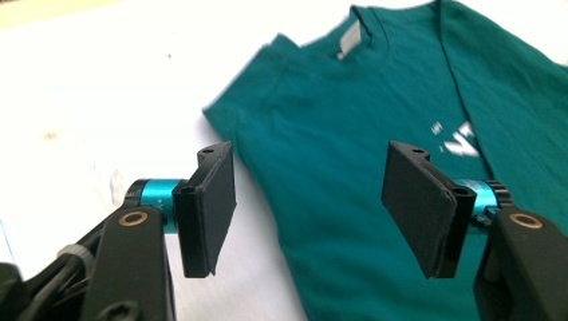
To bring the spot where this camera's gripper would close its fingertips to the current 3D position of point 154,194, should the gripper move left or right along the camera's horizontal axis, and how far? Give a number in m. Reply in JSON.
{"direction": "left", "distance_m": 0.047}

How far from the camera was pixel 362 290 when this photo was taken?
0.550ft

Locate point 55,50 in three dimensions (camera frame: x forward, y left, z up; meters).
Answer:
(0.235, 0.186, 0.090)

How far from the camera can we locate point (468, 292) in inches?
6.75

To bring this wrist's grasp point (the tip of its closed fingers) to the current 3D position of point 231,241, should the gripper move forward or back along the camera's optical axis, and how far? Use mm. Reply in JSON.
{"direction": "forward", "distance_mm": 61}

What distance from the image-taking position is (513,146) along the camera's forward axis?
0.775 ft

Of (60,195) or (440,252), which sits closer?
(440,252)

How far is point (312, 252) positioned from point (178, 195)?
121 mm

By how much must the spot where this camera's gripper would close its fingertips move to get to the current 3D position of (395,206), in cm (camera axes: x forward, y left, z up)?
(-1.0, -2.9, -1.0)

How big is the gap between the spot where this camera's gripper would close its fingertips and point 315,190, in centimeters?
8.2

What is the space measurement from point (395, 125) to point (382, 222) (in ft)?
0.277

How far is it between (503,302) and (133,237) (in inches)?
3.33

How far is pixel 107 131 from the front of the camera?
0.202 meters

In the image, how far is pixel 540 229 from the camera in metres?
0.065

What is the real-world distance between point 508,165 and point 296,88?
0.580 feet

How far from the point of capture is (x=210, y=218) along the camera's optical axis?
0.267 ft

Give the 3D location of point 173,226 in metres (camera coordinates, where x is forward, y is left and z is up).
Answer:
(0.080, 0.030, -0.019)

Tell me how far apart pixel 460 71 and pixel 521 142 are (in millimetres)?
91

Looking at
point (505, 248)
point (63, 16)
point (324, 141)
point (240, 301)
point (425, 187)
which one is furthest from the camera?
point (63, 16)

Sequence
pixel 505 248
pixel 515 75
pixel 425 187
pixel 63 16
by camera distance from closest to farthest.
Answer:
pixel 505 248
pixel 425 187
pixel 63 16
pixel 515 75

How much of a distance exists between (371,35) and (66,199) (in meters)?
0.298

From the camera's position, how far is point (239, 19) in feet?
0.950

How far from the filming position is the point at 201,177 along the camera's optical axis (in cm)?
8.1

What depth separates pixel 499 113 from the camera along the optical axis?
10.22 inches

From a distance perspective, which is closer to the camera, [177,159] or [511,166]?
[177,159]

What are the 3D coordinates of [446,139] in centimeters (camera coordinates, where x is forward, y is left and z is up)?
(23.1, -13.1, 1.6)

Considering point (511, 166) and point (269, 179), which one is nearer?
point (269, 179)
